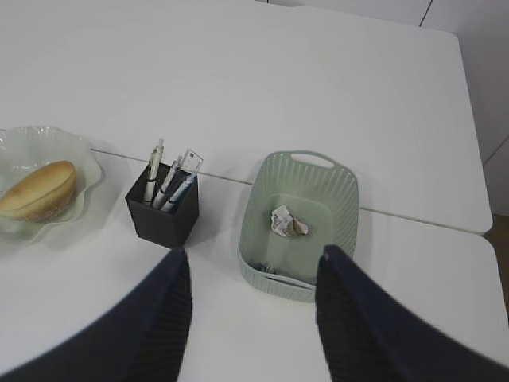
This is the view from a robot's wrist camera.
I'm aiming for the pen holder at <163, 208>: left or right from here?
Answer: left
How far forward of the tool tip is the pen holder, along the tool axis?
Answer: around 38.3cm
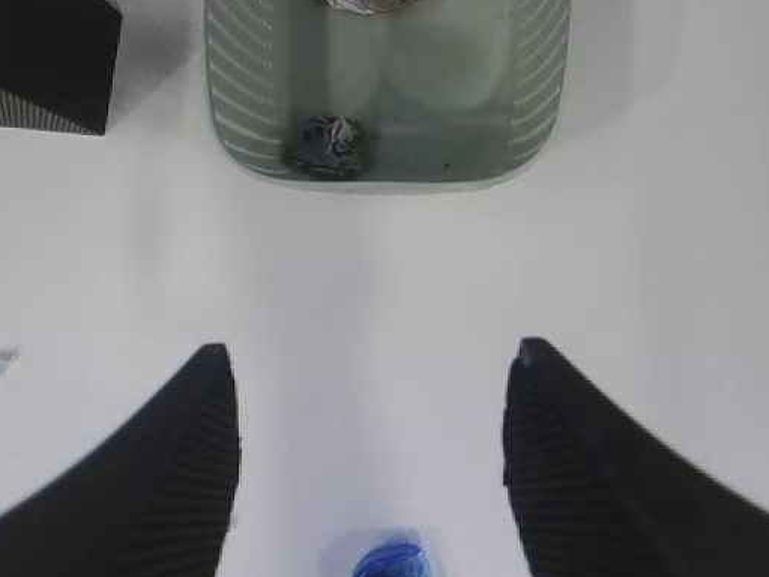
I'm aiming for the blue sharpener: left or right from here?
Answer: right
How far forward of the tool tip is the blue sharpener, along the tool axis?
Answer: around 15.1cm
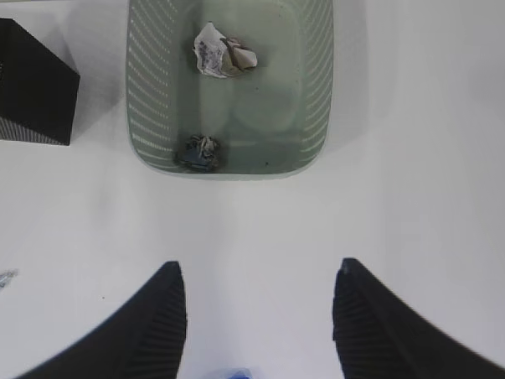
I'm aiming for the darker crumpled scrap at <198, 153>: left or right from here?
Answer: left
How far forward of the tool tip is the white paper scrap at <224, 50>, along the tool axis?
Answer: around 29.3cm
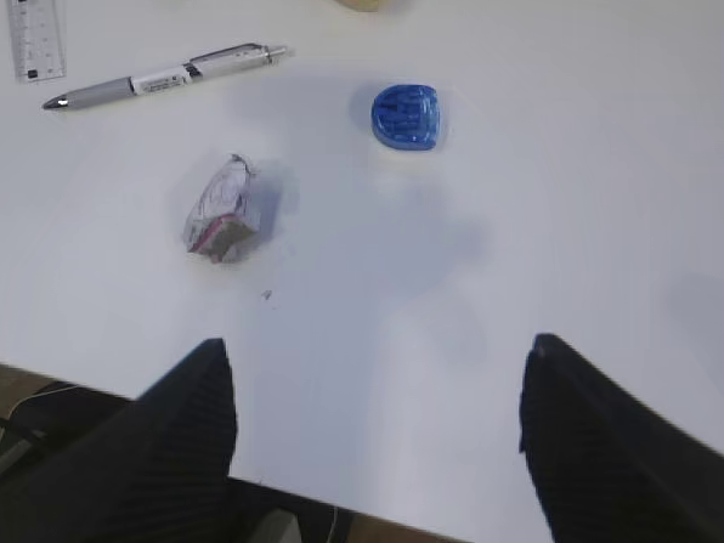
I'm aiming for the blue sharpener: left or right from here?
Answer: right
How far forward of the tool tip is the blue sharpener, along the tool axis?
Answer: around 23.9cm
